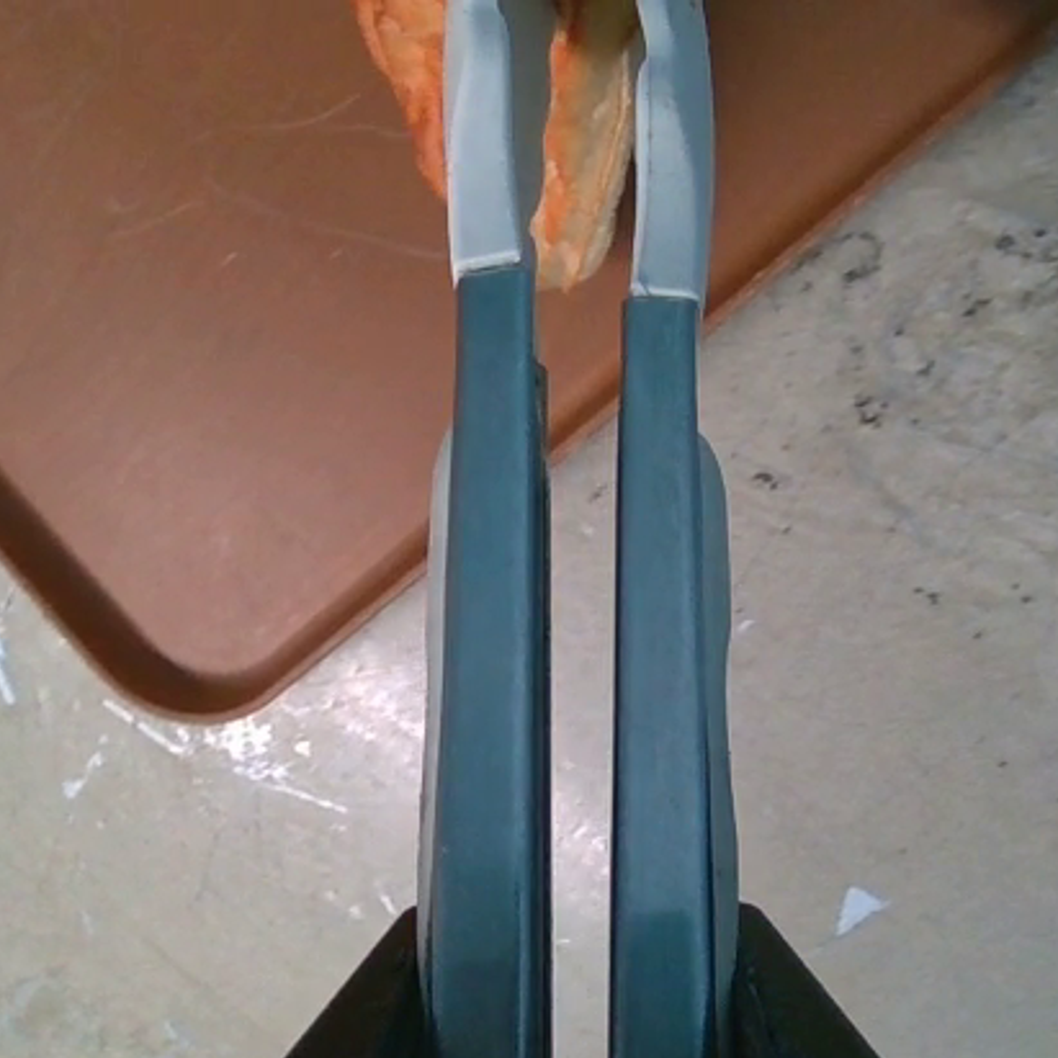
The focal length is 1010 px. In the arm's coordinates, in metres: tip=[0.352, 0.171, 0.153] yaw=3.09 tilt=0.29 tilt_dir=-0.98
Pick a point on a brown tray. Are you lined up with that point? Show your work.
Brown tray: at (117, 245)
Spot straight below the gripper: (696, 601)
Offset right in the image ≈ -0.136 m
Offset up in the image ≈ 0.082 m
Image right, in the arm's axes = (cos(yaw), sin(yaw)) = (cos(3.09), sin(3.09)) = (-0.999, 0.052)
Image up, in the arm's axes = (-sin(yaw), cos(yaw)) = (-0.052, -0.999)
Move = offset right × image right + offset up × image up = -0.136 × (-0.999, 0.052) + 0.082 × (-0.052, -0.999) = (0.132, -0.089) m
New position = tip + move = (0.352, 0.171) + (0.132, -0.089) = (0.484, 0.082) m
Length of the move = √(0.132² + (-0.089)²) = 0.159 m
Lined up (within 0.02 m)? 0.159 ≥ 0.02, so no
